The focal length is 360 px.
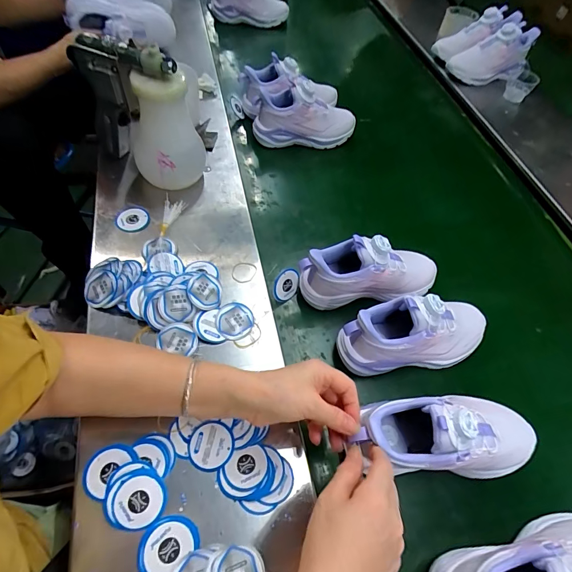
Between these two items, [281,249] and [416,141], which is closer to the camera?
[281,249]

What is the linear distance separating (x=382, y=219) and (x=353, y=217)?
51 mm

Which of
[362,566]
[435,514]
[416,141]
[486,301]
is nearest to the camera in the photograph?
[362,566]

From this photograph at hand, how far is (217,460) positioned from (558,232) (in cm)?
68.8

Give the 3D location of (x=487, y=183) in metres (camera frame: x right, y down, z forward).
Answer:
(0.394, -0.201, 0.706)

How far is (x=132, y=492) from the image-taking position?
0.352 m

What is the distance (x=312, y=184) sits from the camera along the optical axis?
657 millimetres

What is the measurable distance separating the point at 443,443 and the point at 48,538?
0.442 meters

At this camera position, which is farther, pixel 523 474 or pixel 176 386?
pixel 523 474

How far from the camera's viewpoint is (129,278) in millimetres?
470

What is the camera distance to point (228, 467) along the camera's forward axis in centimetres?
37.9

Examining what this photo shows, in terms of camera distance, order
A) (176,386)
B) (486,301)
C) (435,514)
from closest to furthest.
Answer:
1. (176,386)
2. (435,514)
3. (486,301)

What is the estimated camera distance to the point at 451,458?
1.152ft

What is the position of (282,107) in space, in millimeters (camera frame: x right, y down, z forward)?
(-6, -327, 658)

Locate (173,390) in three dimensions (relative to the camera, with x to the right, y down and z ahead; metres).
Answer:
(-0.108, 0.100, 0.346)

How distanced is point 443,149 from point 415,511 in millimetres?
680

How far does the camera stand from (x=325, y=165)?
2.351ft

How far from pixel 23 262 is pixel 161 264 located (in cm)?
101.3

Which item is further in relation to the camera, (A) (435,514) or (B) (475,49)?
(B) (475,49)

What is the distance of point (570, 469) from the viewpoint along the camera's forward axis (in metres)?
0.436

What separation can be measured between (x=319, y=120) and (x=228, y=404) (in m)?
0.556

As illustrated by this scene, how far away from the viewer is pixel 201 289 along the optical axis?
472 mm

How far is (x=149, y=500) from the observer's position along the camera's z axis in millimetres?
352
